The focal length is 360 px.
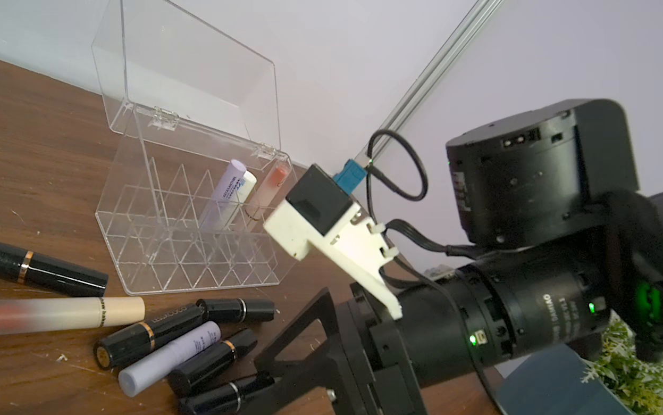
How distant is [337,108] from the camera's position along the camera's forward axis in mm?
774

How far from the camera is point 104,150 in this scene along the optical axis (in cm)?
35.8

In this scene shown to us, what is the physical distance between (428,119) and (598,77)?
259 mm

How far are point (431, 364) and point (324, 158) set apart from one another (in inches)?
26.48

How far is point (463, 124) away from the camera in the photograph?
787 mm

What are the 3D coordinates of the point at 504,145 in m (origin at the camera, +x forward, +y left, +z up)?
(0.198, -0.081, 0.026)

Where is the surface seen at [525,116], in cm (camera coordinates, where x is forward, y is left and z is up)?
(21.9, -9.8, 4.3)

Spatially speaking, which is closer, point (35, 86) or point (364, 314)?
point (364, 314)

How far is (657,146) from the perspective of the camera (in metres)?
0.625

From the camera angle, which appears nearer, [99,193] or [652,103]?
[99,193]

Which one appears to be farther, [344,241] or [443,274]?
[443,274]

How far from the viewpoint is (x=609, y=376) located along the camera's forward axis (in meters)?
0.446

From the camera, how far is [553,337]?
0.208m

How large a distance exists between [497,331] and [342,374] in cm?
9.3

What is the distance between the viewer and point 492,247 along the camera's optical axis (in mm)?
213

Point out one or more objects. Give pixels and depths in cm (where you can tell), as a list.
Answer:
- clear organizer (194,264)
- lilac lipstick (229,187): 35.7 cm

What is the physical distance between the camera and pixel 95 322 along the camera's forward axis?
20.1cm

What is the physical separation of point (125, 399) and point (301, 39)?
1.855 feet
